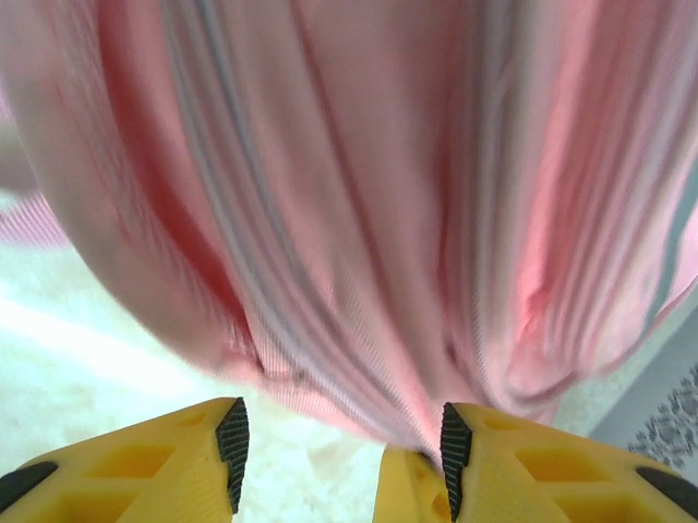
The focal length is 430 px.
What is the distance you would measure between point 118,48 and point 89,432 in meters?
0.159

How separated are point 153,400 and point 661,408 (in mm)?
837

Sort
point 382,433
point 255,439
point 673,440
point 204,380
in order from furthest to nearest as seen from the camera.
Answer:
point 673,440, point 255,439, point 204,380, point 382,433

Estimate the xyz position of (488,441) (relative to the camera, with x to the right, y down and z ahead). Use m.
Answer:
(0.024, 0.030, 0.071)

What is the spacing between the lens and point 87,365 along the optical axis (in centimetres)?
17.4

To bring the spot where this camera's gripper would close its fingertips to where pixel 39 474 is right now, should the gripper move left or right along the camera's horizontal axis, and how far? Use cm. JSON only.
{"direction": "left", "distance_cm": 4.5}

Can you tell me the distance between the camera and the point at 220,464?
77 mm

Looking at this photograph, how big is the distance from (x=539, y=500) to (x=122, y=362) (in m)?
0.174

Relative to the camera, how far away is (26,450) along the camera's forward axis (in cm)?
17.6

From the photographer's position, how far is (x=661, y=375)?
0.742 m

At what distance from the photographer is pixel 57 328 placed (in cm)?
16.1

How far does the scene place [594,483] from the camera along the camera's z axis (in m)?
0.060

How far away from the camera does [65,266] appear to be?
15.3 centimetres

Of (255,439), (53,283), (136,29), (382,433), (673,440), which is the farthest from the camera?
(673,440)

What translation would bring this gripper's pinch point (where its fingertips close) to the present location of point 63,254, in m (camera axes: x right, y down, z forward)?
(-0.100, -0.038, 0.057)

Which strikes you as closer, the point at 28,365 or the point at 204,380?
the point at 28,365

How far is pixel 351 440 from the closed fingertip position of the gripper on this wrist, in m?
0.233

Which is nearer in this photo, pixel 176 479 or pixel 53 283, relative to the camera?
pixel 176 479

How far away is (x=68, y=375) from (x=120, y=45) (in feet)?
0.418

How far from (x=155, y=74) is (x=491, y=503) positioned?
0.451 feet

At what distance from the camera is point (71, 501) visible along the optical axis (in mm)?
59

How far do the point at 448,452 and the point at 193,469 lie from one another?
5.3cm

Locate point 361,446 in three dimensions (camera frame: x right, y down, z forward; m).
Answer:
(0.015, 0.135, 0.319)

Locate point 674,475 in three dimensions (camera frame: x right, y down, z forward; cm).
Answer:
(4.9, 3.1, 6.3)

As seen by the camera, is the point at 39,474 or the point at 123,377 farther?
the point at 123,377

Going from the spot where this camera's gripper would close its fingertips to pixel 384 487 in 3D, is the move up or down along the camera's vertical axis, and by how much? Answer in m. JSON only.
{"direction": "down", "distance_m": 0.059}

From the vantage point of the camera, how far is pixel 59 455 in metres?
0.067
